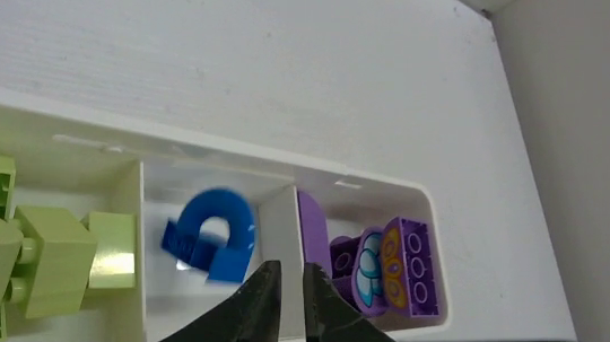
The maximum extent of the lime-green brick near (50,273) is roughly 0.04m.
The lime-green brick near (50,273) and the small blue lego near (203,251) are 0.07m apart.
